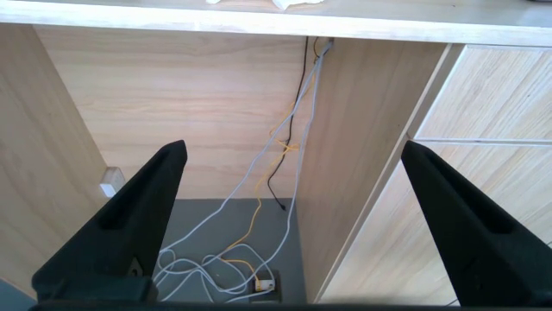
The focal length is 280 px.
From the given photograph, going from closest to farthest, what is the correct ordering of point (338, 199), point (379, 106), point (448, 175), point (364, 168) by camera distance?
point (448, 175) < point (379, 106) < point (364, 168) < point (338, 199)

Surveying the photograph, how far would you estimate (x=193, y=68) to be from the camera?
84.0cm

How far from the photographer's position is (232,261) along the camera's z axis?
1119 mm

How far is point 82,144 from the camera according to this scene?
0.944m

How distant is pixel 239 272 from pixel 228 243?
4.96 inches

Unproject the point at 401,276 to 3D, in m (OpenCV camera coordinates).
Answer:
(0.328, 0.291, 0.736)

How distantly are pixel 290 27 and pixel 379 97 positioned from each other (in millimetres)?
283

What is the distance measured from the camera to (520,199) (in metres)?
0.539

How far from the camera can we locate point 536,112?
1.152 ft

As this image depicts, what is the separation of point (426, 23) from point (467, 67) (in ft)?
0.263

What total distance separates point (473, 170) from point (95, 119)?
42.08 inches

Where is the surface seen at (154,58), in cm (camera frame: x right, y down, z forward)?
(-34.5, -30.2, 81.2)

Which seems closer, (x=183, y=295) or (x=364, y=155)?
(x=364, y=155)

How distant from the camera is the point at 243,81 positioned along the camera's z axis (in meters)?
0.875

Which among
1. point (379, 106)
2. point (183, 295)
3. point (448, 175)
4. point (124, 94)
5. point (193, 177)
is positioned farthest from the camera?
point (193, 177)

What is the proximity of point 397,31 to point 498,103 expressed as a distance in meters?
0.183

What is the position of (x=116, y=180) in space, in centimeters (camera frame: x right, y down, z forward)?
(-62.1, 6.9, 111.5)

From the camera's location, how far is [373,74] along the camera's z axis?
0.496 m

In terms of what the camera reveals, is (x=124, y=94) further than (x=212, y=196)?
No

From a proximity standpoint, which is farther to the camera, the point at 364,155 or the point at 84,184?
the point at 84,184

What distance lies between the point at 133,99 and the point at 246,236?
66.5cm

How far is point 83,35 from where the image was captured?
2.490 feet

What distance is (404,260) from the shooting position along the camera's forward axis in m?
0.672
